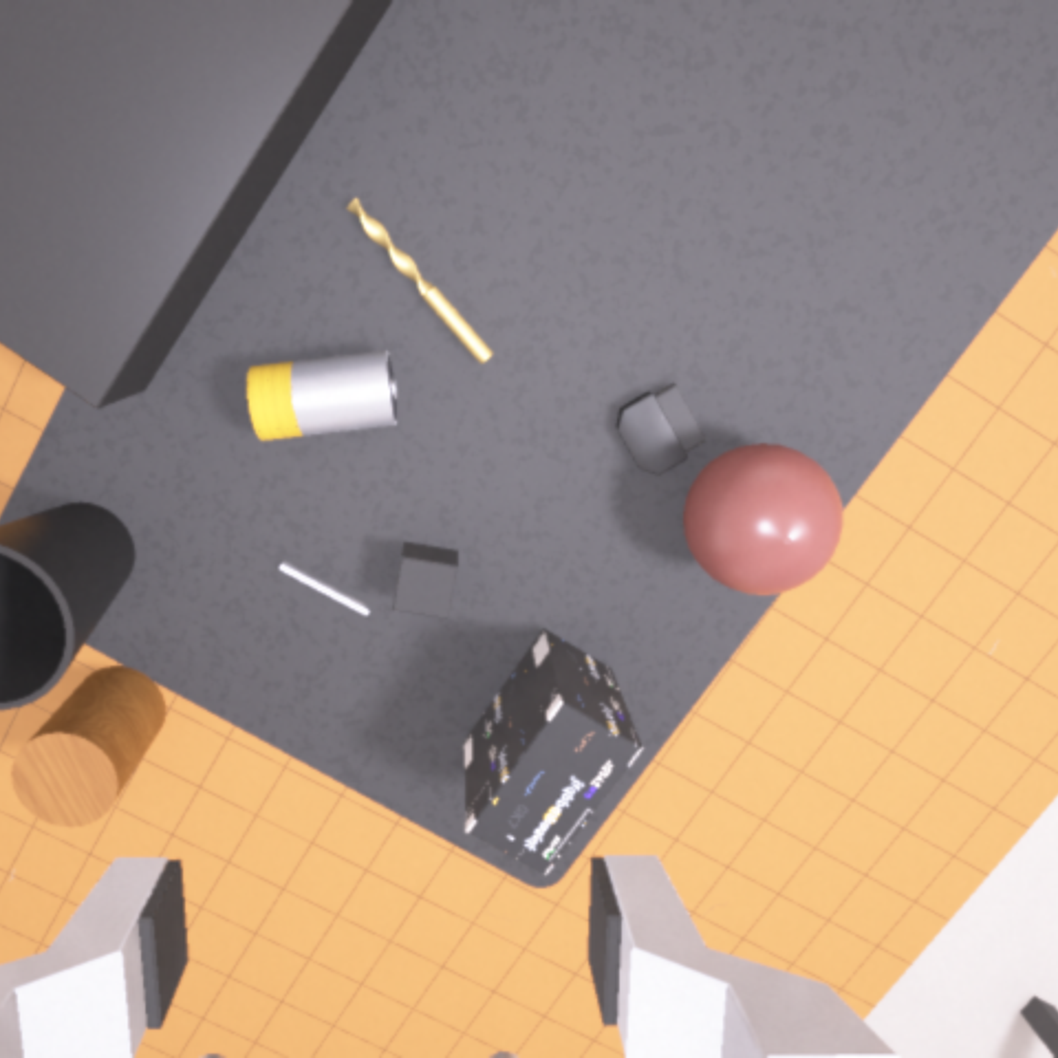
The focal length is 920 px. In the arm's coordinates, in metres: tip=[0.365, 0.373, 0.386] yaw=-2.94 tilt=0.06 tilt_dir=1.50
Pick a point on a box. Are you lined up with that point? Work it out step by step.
Box: at (547, 752)
Going straight down, the gripper lands at: (430, 508)
Gap right in the picture: about 0.050 m
Gap up in the picture: about -0.085 m
Picture right, in the arm's axes = (cos(yaw), sin(yaw)) = (cos(-2.94), sin(-2.94)) = (-0.980, -0.200)
Picture up, in the arm's axes = (-sin(yaw), cos(yaw)) = (0.200, -0.980)
Move = gap right * picture right + gap up * picture up = 0.050 * (-0.980, -0.200) + (-0.085) * (0.200, -0.980) = (-0.066, 0.073) m
Target = tip + move = (0.365, 0.373) + (-0.066, 0.073) = (0.299, 0.446) m
Distance to move = sqrt((-0.066)^2 + 0.073^2) = 0.098 m
Lined up (within 0.02 m)? 0.098 >= 0.02, so no
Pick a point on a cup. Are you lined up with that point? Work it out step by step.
Cup: at (7, 611)
Going straight down, the gripper lands at: (430, 508)
Gap right in the picture: about -0.188 m
Gap up in the picture: about -0.036 m
Picture right, in the arm's axes = (cos(yaw), sin(yaw)) = (cos(-2.94), sin(-2.94)) = (-0.980, -0.200)
Picture up, in the arm's axes = (-sin(yaw), cos(yaw)) = (0.200, -0.980)
Move = gap right * picture right + gap up * picture up = -0.188 * (-0.980, -0.200) + (-0.036) * (0.200, -0.980) = (0.177, 0.073) m
Target = tip + move = (0.365, 0.373) + (0.177, 0.073) = (0.542, 0.446) m
Distance to move = sqrt(0.177^2 + 0.073^2) = 0.191 m
Lined up (within 0.02 m)? 0.191 >= 0.02, so no
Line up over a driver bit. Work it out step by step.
Driver bit: at (325, 587)
Going straight down, the gripper lands at: (430, 508)
Gap right in the picture: about -0.052 m
Gap up in the picture: about -0.038 m
Picture right, in the arm's axes = (cos(yaw), sin(yaw)) = (cos(-2.94), sin(-2.94)) = (-0.980, -0.200)
Picture up, in the arm's axes = (-sin(yaw), cos(yaw)) = (0.200, -0.980)
Move = gap right * picture right + gap up * picture up = -0.052 * (-0.980, -0.200) + (-0.038) * (0.200, -0.980) = (0.043, 0.048) m
Target = tip + move = (0.365, 0.373) + (0.043, 0.048) = (0.408, 0.421) m
Distance to move = sqrt(0.043^2 + 0.048^2) = 0.064 m
Lined up before moving (within 0.02 m)? 0.064 >= 0.02, so no
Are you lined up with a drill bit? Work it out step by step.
Drill bit: at (426, 287)
Going straight down, the gripper lands at: (430, 508)
Gap right in the picture: about -0.001 m
Gap up in the picture: about 0.102 m
Picture right, in the arm's axes = (cos(yaw), sin(yaw)) = (cos(-2.94), sin(-2.94)) = (-0.980, -0.200)
Picture up, in the arm's axes = (-sin(yaw), cos(yaw)) = (0.200, -0.980)
Move = gap right * picture right + gap up * picture up = -0.001 * (-0.980, -0.200) + 0.102 * (0.200, -0.980) = (0.021, -0.100) m
Target = tip + move = (0.365, 0.373) + (0.021, -0.100) = (0.386, 0.273) m
Distance to move = sqrt(0.021^2 + (-0.100)^2) = 0.102 m
Lined up (within 0.02 m)? 0.102 >= 0.02, so no
